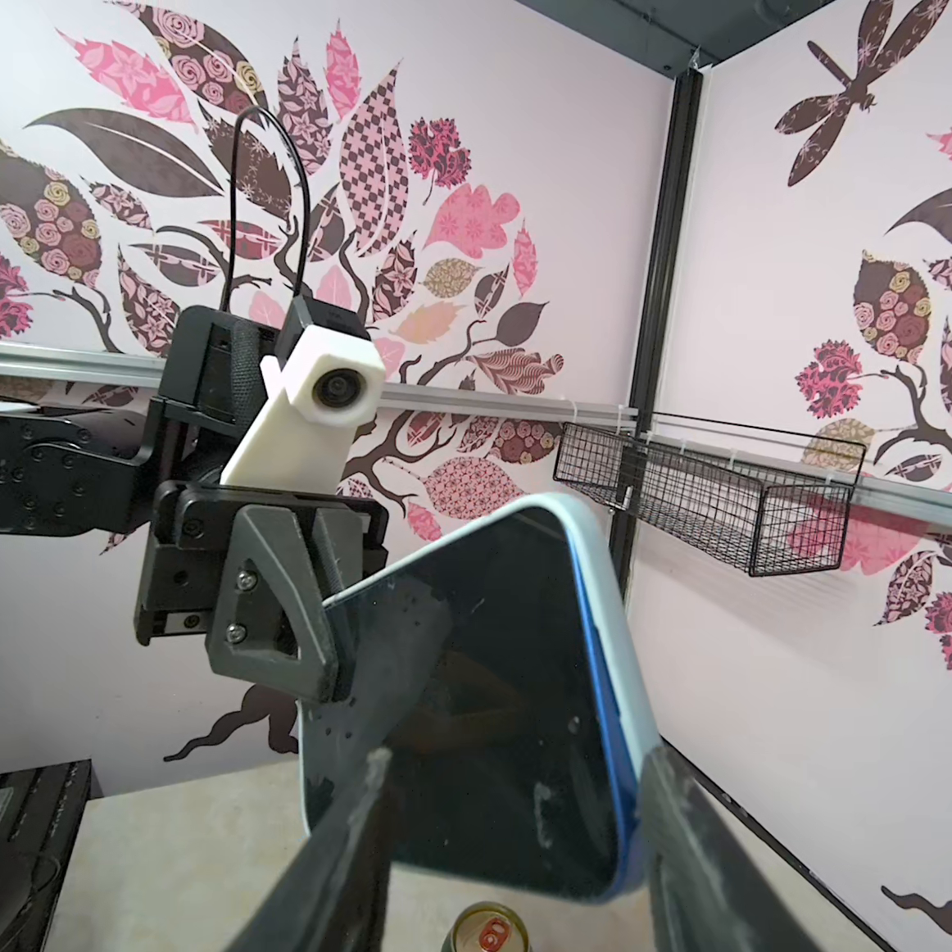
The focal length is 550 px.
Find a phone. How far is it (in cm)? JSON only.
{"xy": [480, 636], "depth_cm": 13.0}
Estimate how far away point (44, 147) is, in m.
0.541
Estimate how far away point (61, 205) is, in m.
0.554
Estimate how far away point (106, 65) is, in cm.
55.2
